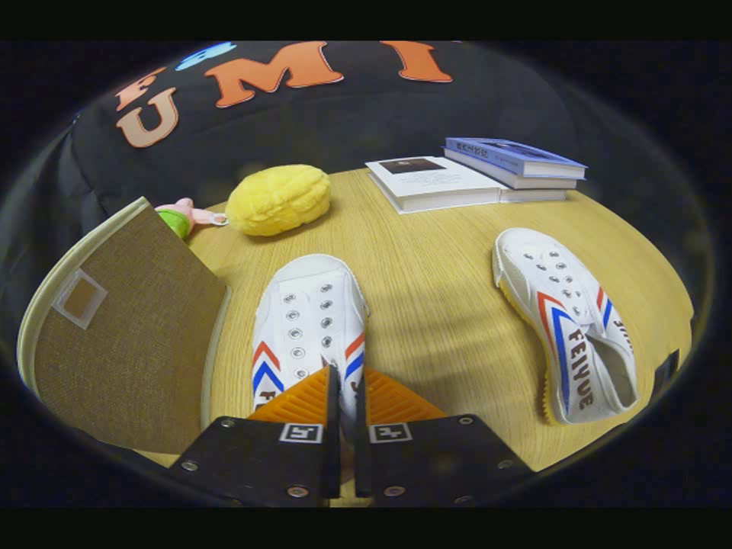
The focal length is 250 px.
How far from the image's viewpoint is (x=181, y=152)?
1.682 ft

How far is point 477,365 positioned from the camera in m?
0.152

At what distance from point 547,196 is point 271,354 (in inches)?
18.01

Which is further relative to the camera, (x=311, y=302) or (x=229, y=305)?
(x=229, y=305)

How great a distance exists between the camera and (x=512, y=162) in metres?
0.290

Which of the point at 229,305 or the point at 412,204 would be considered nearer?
the point at 229,305

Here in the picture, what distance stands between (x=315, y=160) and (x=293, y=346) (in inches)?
25.71

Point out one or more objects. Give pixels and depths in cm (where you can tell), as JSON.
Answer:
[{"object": "white canvas shoe", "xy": [307, 324], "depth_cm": 15.5}, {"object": "wooden table", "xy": [440, 305], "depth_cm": 19.9}, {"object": "yellow plush toy", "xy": [277, 200], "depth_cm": 29.5}, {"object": "tan fabric storage box", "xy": [123, 328]}]

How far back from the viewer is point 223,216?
43.3 centimetres

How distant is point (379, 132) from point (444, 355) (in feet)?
2.201

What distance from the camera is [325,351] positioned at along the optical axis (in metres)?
0.141

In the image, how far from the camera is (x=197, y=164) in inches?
22.06

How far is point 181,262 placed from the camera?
0.183m

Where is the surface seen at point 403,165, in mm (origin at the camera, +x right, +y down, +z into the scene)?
(73, -235, 424)

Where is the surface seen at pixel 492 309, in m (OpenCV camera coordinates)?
(0.105, 0.032, 0.186)

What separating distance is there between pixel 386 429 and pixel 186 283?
0.211 meters

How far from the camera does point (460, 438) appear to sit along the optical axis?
6.0cm

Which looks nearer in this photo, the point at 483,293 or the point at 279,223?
the point at 483,293
